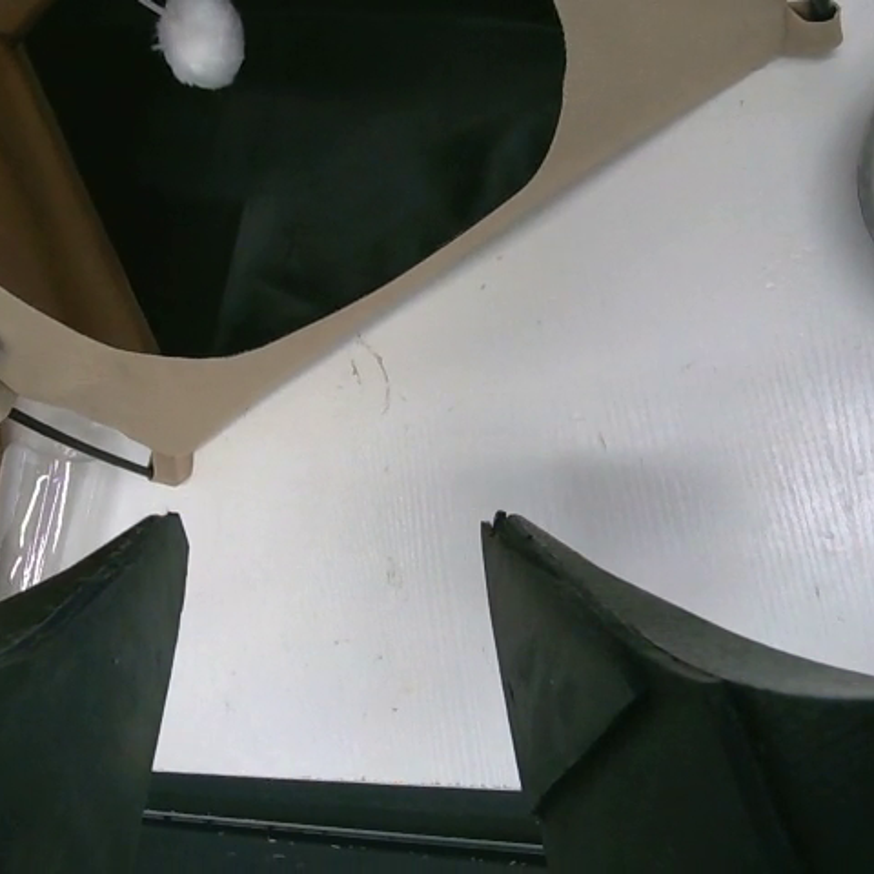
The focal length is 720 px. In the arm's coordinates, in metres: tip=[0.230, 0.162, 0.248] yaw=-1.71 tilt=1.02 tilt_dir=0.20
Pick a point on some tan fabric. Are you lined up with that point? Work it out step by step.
Tan fabric: at (649, 59)
Spot straight below the gripper: (570, 502)
Error right in the picture ~ 0.050 m
Error up in the picture ~ 0.192 m
Picture right, in the arm's axes = (cos(yaw), sin(yaw)) = (cos(-1.71), sin(-1.71)) = (-0.139, -0.990)
Picture up, in the arm's axes = (-sin(yaw), cos(yaw)) = (0.990, -0.139)
Move = error right * picture right + error up * picture up = 0.050 * (-0.139, -0.990) + 0.192 * (0.990, -0.139) = (0.183, -0.076) m
Target = tip + move = (0.230, 0.162) + (0.183, -0.076) = (0.413, 0.086) m
Distance to move = sqrt(0.183**2 + (-0.076)**2) = 0.198 m
Lined up (within 0.02 m)? 0.198 >= 0.02, so no
